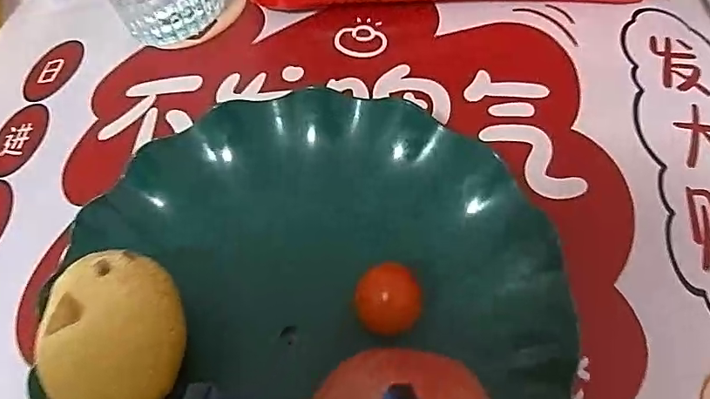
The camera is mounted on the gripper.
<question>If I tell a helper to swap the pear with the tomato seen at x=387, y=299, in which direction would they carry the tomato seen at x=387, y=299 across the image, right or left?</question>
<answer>left</answer>
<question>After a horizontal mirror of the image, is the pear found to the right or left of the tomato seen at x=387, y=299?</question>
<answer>right</answer>
